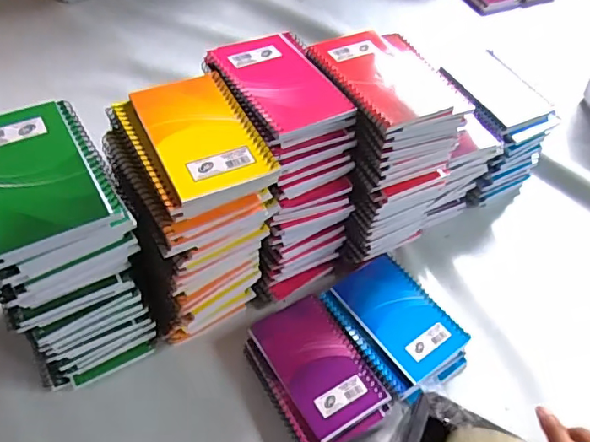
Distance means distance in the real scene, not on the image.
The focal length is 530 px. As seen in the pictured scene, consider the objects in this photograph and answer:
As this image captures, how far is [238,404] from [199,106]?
0.941 ft

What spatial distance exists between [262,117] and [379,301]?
245 millimetres

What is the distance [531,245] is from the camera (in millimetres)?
718

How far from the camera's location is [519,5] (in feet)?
3.456

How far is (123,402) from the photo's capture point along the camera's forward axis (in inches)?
20.26

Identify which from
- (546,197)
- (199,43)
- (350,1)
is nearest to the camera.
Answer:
(546,197)

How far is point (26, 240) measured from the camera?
34.8 cm

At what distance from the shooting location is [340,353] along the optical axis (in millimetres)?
530

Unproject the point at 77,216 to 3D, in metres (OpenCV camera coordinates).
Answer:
(-0.147, -0.003, 0.359)

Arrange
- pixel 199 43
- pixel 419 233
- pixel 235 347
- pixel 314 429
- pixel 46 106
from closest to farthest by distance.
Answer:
pixel 46 106 < pixel 314 429 < pixel 235 347 < pixel 419 233 < pixel 199 43

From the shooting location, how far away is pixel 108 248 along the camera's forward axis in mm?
397

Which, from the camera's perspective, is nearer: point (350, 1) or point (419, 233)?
point (419, 233)

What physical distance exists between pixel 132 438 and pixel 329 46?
0.418 meters

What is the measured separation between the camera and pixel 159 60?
0.842 metres

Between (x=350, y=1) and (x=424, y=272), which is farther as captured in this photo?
(x=350, y=1)

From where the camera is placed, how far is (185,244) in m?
0.421

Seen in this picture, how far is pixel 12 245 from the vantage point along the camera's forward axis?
345 millimetres

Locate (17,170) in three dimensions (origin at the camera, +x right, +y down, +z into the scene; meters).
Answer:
(-0.200, -0.036, 0.384)

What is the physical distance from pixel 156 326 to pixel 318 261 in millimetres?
188

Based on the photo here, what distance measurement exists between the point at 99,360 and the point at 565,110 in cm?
79.2

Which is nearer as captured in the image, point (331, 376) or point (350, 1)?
point (331, 376)

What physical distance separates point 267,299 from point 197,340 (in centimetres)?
8.8

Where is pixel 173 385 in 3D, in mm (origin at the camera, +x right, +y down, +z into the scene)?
(-120, 163, 527)
